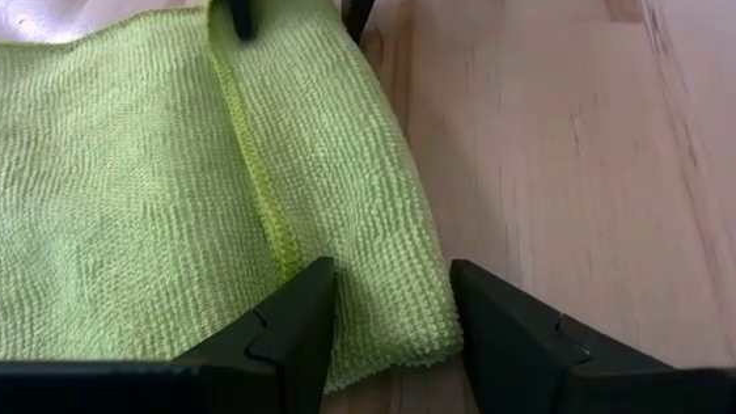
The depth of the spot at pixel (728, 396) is 36 mm.
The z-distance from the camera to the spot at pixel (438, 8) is 155 mm.
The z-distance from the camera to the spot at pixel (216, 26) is 136 mm.
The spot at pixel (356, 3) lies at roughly 130 mm from the camera.
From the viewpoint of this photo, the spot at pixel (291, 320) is 71 mm away.
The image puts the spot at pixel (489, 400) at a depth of 84 mm.
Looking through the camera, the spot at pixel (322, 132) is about 112 mm away.
